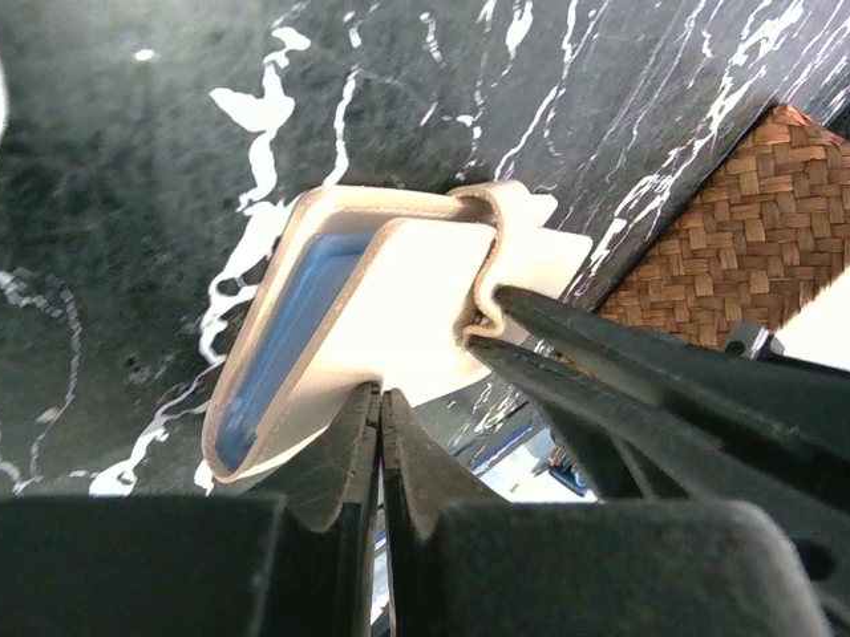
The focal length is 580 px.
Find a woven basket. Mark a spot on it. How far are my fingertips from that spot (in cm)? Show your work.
Where the fingertips would meet: pixel (376, 392), depth: about 14.9 cm
Woven basket: pixel (800, 199), depth: about 27.8 cm
Ahead = object depth - fingertip depth = 27.8 - 14.9 = 12.9 cm
Right of the fingertips: about 20.6 cm
Down from the fingertips: about -7.9 cm
Distance = sqrt(ahead^2 + right^2 + down^2) = sqrt(12.9^2 + 20.6^2 + (-7.9)^2) = 25.6 cm
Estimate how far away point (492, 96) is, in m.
0.12
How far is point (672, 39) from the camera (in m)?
0.16
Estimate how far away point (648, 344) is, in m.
0.13
